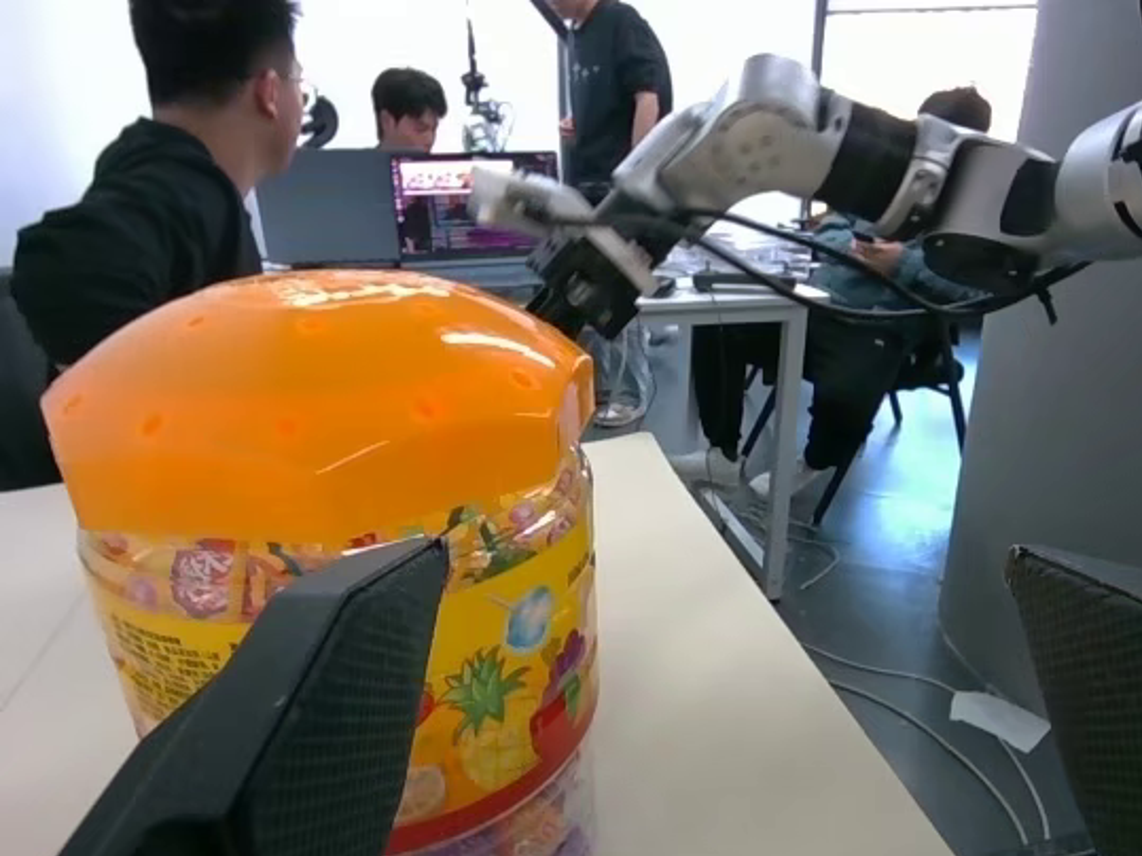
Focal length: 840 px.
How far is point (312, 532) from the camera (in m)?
0.19
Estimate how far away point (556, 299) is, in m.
0.45
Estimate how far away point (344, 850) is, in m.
0.07
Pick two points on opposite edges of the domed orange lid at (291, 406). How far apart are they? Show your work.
Real size ~ 13.4 cm
Edges: (43, 406), (592, 406)
Size in the image = 592 - 43 = 549 px
